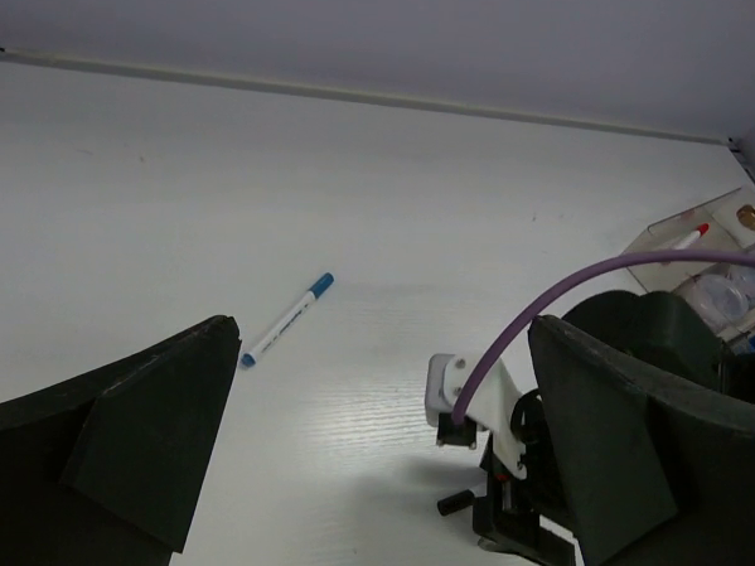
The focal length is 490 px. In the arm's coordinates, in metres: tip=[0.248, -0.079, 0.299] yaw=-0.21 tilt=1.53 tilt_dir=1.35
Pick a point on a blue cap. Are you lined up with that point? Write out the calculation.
Blue cap: pixel (327, 279)
Where the gripper would land if lowered straight down: (302, 511)
Gap right in the picture ≈ 0.000 m
Gap up in the picture ≈ 0.208 m
Picture right, in the arm's axes = (cos(yaw), sin(yaw)) = (cos(-0.21), sin(-0.21)) = (0.978, -0.208)
Picture up, in the arm's axes = (-sin(yaw), cos(yaw)) = (0.208, 0.978)
Move = gap right × picture right + gap up × picture up = 0.000 × (0.978, -0.208) + 0.208 × (0.208, 0.978) = (0.043, 0.203) m
Goal = tip + move = (0.248, -0.079) + (0.043, 0.203) = (0.291, 0.124) m
Distance to move = √(0.043² + 0.203²) = 0.208 m
Lined up (within 0.02 m)? 0.208 ≥ 0.02, so no
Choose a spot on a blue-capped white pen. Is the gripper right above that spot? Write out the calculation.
Blue-capped white pen: pixel (251, 357)
Where the gripper would land if lowered straight down: (302, 511)
Gap right in the picture ≈ -0.058 m
Gap up in the picture ≈ 0.119 m
Picture right, in the arm's axes = (cos(yaw), sin(yaw)) = (cos(-0.21), sin(-0.21)) = (0.978, -0.208)
Picture up, in the arm's axes = (-sin(yaw), cos(yaw)) = (0.208, 0.978)
Move = gap right × picture right + gap up × picture up = -0.058 × (0.978, -0.208) + 0.119 × (0.208, 0.978) = (-0.032, 0.128) m
Goal = tip + move = (0.248, -0.079) + (-0.032, 0.128) = (0.216, 0.049) m
Distance to move = √((-0.032)² + 0.128²) = 0.132 m
Lined up (within 0.02 m)? 0.132 ≥ 0.02, so no
